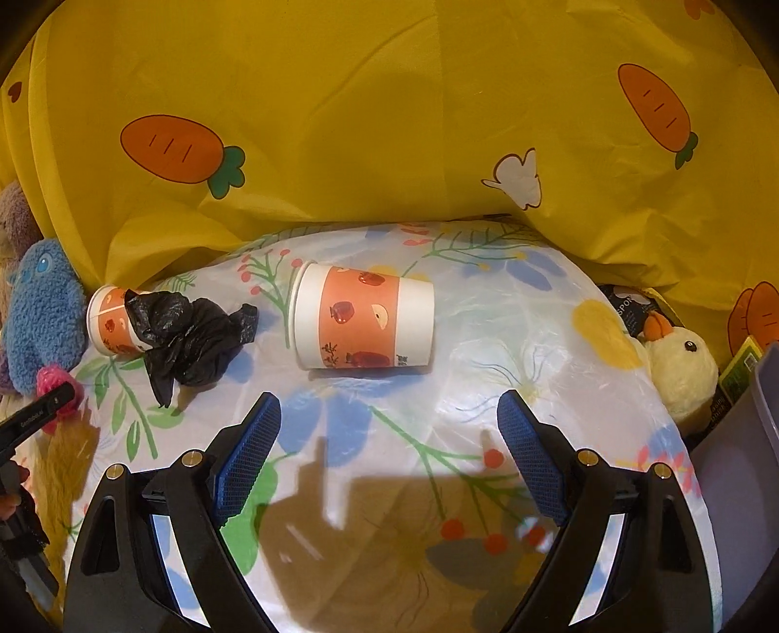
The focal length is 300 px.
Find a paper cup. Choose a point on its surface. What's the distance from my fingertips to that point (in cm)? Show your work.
Where the fingertips would meet: at (389, 401), depth ≈ 12.9 cm
Paper cup: at (350, 319), depth ≈ 16.5 cm
Forward = object depth - fingertip depth = 16.5 - 12.9 = 3.6 cm
Right of the fingertips ≈ -2.1 cm
Down from the fingertips ≈ -3.6 cm
Total distance = √(forward² + right² + down²) = √(3.6² + (-2.1)² + (-3.6)²) = 5.5 cm
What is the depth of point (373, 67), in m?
0.14
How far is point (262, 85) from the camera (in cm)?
18.2
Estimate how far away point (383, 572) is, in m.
0.11
